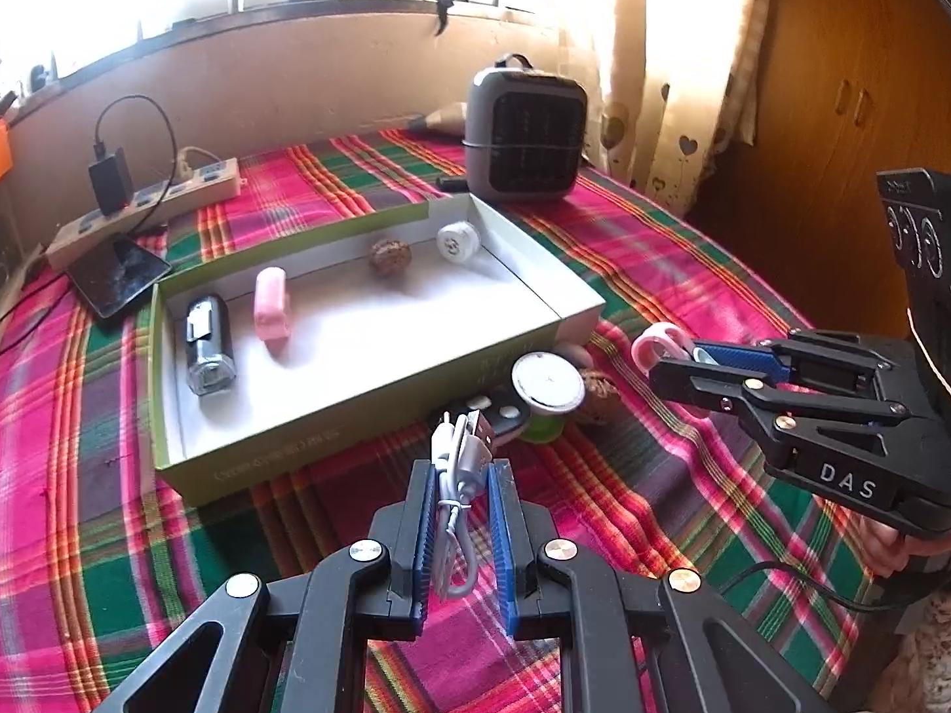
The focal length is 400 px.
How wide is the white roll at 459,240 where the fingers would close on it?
3 centimetres
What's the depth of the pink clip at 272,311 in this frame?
21 centimetres
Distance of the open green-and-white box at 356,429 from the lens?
17 centimetres
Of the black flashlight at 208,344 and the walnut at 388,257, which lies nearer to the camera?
the black flashlight
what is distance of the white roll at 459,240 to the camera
27 centimetres
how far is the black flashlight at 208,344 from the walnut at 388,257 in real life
12 centimetres
